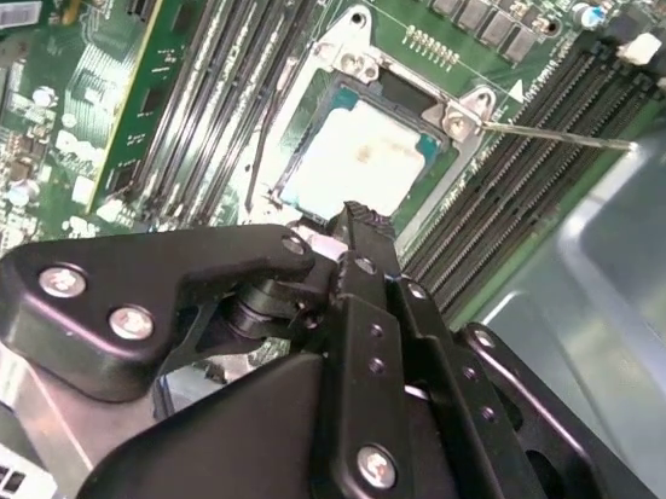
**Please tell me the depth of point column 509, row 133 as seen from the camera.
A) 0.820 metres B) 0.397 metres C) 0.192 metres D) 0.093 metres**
C) 0.192 metres

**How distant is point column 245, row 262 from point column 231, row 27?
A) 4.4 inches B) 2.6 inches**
A) 4.4 inches

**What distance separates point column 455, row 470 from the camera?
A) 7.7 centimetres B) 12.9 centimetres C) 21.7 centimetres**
A) 7.7 centimetres

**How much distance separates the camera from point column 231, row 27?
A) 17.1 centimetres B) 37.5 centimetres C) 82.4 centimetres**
A) 17.1 centimetres

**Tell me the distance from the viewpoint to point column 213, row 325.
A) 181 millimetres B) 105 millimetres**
B) 105 millimetres

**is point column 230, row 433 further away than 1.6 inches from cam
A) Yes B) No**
A) Yes

